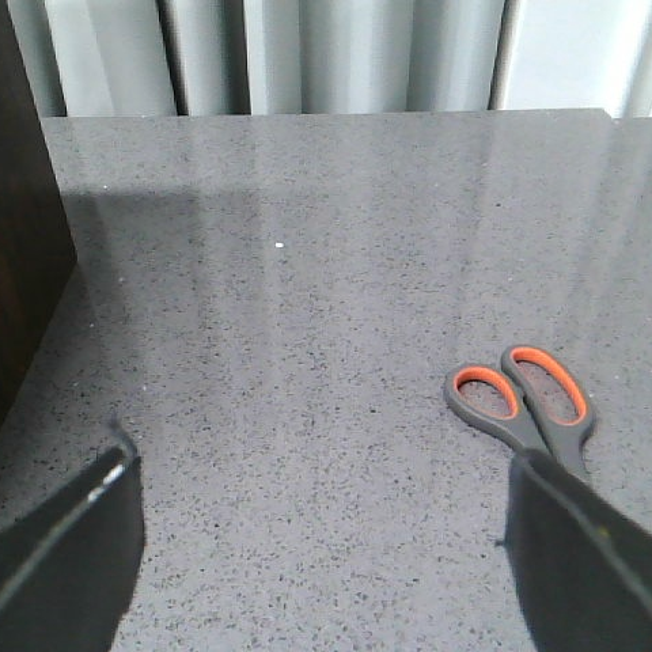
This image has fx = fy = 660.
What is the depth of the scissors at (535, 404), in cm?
35.9
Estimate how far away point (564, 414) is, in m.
0.382
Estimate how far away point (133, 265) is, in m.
0.492
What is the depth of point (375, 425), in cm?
37.6
